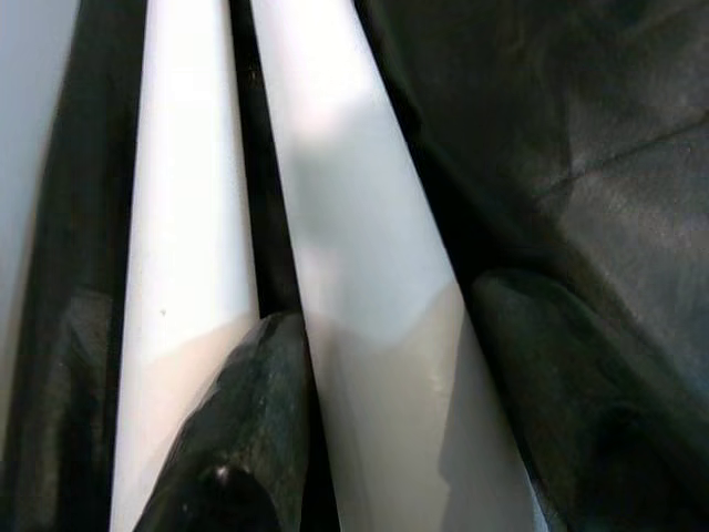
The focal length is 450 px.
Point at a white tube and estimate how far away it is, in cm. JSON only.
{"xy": [191, 298], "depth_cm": 10.0}
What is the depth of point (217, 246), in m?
0.108
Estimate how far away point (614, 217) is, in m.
0.091
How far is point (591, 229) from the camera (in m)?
0.094
